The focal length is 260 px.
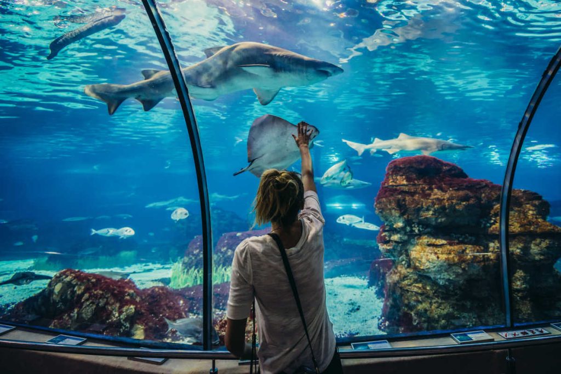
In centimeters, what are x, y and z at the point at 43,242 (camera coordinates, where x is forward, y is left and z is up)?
(3078, 2788, -656)

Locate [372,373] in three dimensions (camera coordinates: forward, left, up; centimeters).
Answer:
(243, -86, -173)

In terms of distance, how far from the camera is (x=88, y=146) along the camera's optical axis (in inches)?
1340

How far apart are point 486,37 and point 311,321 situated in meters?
12.4

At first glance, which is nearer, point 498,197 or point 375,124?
point 498,197

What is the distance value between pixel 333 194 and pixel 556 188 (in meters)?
79.2

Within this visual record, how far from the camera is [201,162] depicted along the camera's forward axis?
2830 mm

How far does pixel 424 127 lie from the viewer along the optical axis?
2162 centimetres

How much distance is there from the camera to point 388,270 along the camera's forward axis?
17.9ft

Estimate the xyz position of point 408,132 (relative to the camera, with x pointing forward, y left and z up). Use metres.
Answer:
(23.16, -11.35, 4.84)

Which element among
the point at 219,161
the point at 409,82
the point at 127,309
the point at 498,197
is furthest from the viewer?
the point at 219,161

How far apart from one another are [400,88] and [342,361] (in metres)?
15.2

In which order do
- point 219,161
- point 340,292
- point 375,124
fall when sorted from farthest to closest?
1. point 219,161
2. point 375,124
3. point 340,292

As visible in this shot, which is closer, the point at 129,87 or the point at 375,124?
the point at 129,87

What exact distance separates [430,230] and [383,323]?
198 cm

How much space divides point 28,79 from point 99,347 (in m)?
17.3

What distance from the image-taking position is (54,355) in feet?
8.22

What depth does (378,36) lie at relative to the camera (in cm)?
948

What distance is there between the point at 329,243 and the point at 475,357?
1565 centimetres

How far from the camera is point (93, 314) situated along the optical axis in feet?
12.8

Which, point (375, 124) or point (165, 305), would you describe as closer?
point (165, 305)

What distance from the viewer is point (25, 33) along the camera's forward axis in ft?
31.2

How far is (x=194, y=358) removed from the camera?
223cm
